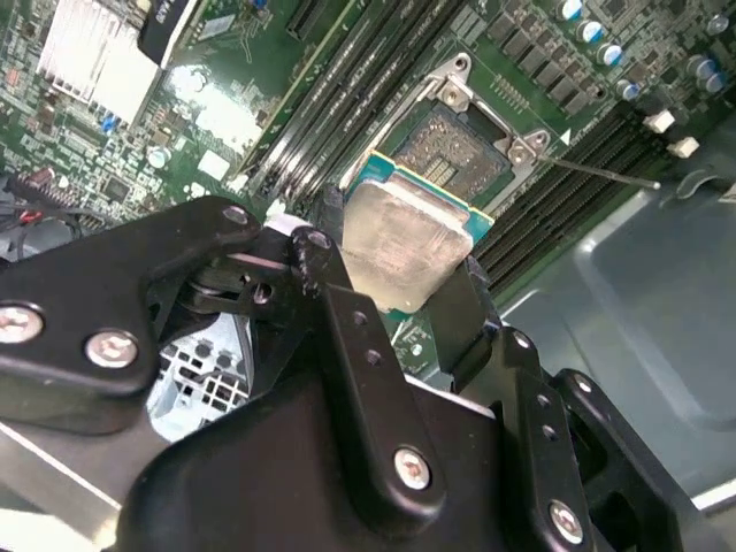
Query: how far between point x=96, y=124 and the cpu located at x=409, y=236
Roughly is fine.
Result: 18 cm
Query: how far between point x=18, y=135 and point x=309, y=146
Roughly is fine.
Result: 15 cm
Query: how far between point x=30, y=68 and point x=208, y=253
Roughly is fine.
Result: 20 cm
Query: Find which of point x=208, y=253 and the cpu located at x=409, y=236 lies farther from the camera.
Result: The cpu located at x=409, y=236
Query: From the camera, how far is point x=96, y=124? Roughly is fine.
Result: 23 cm
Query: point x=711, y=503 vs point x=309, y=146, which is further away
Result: Point x=309, y=146
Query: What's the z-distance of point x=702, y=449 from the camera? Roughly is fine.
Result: 15 cm
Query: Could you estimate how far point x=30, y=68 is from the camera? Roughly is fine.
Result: 21 cm
